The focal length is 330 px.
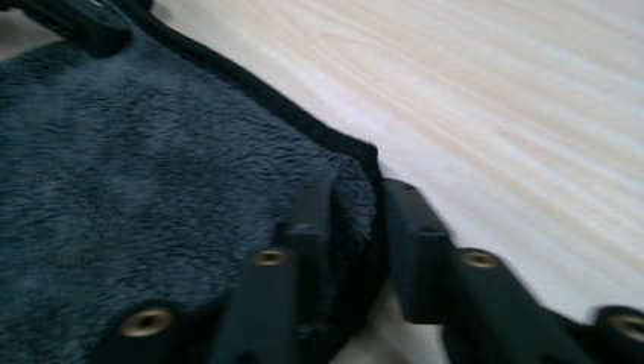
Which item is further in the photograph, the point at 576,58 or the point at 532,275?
the point at 576,58

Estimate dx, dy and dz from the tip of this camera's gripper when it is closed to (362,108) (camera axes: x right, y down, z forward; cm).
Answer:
(0.9, -3.9, 3.2)

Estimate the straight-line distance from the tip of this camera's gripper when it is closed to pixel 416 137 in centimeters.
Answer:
4.4

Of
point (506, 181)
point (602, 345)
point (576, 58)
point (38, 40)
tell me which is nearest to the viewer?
point (602, 345)

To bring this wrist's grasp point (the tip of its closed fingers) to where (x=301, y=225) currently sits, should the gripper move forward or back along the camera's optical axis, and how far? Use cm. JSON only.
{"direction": "back", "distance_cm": 3.9}

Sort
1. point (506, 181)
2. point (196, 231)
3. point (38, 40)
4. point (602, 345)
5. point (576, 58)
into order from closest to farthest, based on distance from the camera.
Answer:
point (602, 345)
point (196, 231)
point (506, 181)
point (576, 58)
point (38, 40)

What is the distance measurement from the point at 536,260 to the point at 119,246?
0.412ft

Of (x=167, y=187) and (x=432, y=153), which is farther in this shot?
(x=432, y=153)

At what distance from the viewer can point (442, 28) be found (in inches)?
6.63

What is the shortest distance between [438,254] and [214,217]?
0.060 meters

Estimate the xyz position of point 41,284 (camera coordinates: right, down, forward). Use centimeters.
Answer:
(-7.3, 2.7, 8.6)

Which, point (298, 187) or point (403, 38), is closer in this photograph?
point (298, 187)

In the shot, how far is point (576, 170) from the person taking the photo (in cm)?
12.0

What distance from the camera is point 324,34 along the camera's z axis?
0.175 meters

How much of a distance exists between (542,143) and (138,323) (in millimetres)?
142

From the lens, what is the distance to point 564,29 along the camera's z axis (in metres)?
0.160

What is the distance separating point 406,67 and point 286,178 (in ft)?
0.305

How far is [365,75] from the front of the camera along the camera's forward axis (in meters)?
0.155

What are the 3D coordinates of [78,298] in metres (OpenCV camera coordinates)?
(-0.062, 0.030, 0.084)

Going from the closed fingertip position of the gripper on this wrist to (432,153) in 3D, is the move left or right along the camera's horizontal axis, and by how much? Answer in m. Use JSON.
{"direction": "right", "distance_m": 0.034}

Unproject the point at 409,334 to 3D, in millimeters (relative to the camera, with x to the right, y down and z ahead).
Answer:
(26, 45, 97)

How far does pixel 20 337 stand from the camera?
8.0 cm

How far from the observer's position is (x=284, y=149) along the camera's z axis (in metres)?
0.108

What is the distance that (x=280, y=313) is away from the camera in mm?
52

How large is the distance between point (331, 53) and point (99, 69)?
11.2cm

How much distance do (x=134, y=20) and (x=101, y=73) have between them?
1.54 inches

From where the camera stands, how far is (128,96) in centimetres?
13.9
